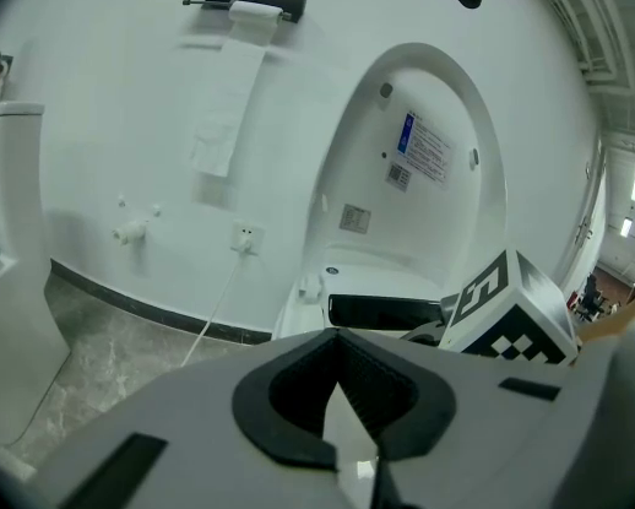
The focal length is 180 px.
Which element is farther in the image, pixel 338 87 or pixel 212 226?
pixel 212 226

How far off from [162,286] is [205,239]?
0.269m

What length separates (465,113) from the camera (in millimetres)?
281

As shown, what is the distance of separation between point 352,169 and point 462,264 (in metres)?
0.342

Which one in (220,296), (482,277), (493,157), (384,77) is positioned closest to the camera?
(482,277)

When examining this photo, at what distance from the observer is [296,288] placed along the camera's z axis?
0.263m

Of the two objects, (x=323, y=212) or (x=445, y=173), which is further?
(x=445, y=173)

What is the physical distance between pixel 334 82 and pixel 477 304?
1.718 ft

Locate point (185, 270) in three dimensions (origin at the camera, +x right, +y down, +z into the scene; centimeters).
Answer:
(-41.6, 5.5, 52.6)

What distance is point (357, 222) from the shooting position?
0.937ft

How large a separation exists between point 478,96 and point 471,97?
0.059ft

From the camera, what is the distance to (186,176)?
1.345 ft

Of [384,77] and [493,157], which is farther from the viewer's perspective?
[493,157]

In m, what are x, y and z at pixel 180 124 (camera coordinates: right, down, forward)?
(-0.352, -0.318, 0.349)

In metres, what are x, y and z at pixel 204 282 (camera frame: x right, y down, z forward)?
(-0.363, 0.093, 0.551)

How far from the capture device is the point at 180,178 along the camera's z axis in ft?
1.344

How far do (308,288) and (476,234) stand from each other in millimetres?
401

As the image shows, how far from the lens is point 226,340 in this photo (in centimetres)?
66.1

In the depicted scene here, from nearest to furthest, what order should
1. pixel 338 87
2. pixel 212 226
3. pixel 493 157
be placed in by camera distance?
1. pixel 493 157
2. pixel 338 87
3. pixel 212 226

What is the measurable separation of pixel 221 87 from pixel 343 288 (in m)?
0.478

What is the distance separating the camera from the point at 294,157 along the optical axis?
0.423 metres

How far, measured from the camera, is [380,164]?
10.65 inches

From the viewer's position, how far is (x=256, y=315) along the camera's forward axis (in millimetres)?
623
